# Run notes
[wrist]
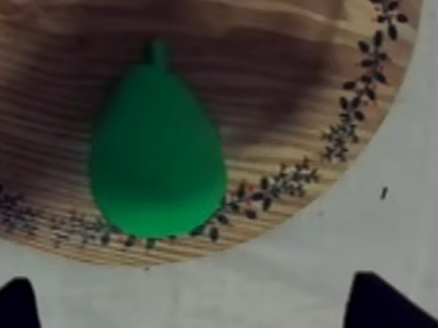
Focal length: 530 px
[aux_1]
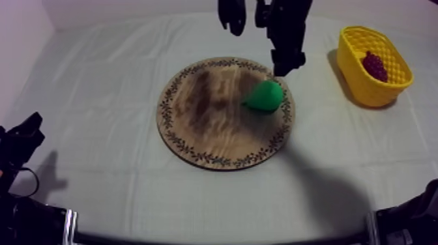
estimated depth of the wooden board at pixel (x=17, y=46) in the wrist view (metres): 0.24
